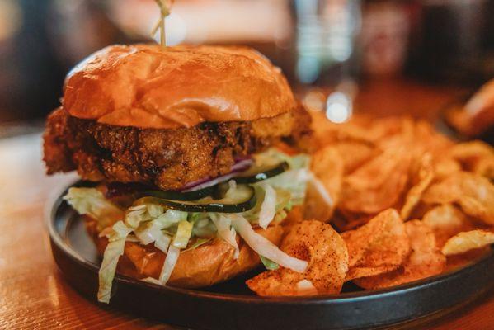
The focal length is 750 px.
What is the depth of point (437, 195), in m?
0.412
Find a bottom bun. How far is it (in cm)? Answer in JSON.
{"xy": [189, 261], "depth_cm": 36.0}
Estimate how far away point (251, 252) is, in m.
0.376
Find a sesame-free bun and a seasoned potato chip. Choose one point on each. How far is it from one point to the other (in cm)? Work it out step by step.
Sesame-free bun: at (175, 86), depth: about 35.1 cm
Seasoned potato chip: at (318, 261), depth: about 35.5 cm
Offset across the image: about 10.6 cm
Depth offset = 35.5 - 35.1 = 0.4 cm
Straight-line distance = sqrt(offset across the image^2 + depth offset^2) = sqrt(10.6^2 + 0.4^2) = 10.6 cm
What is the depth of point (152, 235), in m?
0.367
